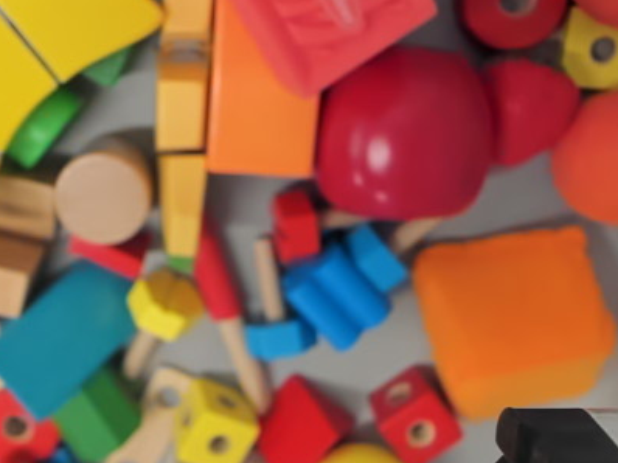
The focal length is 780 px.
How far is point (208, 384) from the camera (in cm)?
41.3
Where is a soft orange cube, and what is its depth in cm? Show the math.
Location: (522, 330)
Endpoints: (430, 339), (600, 296)
Span in pixels = √((600 - 430)² + (339 - 296)²) = 175 px
Physical span ≈ 7.9 cm
Distance from the camera = focal length · physical span / span in pixels = 780 · 7.9 / 175 = 35.2 cm
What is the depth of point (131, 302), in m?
0.387
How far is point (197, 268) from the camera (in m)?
0.392
